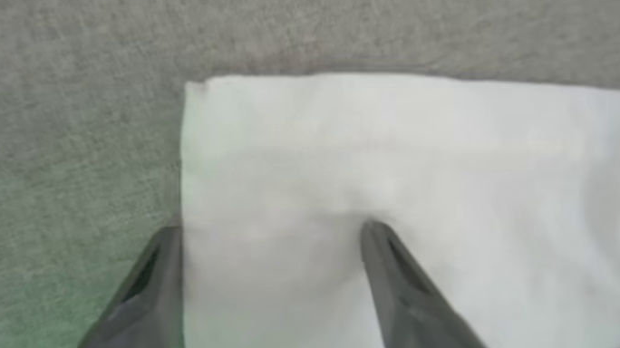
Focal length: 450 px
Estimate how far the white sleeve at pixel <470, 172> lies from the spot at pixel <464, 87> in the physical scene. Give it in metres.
0.025 metres
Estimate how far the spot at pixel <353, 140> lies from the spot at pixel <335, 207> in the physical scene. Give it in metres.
0.019 metres
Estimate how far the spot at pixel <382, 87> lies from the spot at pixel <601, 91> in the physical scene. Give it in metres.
0.076 metres
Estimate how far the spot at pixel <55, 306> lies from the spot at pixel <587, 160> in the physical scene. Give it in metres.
0.161 metres
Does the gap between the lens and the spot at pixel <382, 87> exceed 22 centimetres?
No
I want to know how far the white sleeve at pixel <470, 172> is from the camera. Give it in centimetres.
13.1 centimetres
